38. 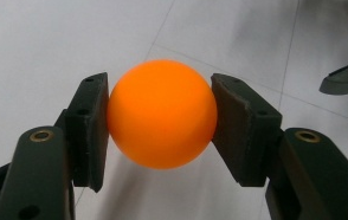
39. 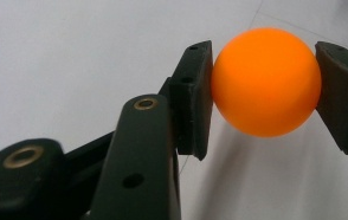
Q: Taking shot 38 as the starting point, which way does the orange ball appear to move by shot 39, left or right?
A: right
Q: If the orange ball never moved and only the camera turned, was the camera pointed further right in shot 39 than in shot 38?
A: no
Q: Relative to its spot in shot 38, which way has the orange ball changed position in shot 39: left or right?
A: right
